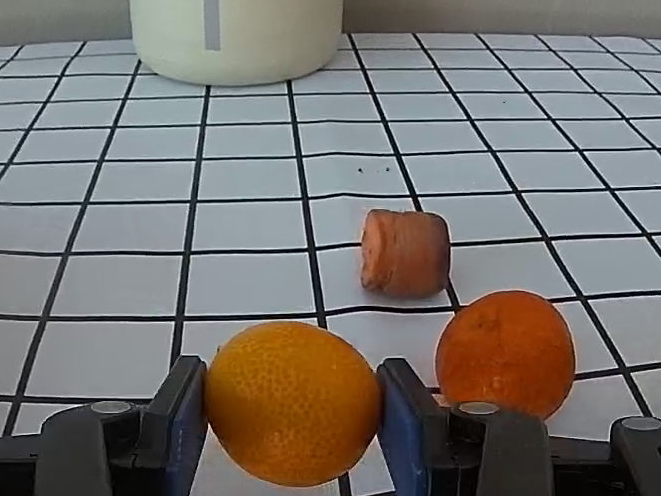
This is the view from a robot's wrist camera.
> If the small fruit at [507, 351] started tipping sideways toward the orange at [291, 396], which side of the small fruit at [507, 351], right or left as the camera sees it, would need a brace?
left
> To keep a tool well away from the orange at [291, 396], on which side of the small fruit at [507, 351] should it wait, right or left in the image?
right
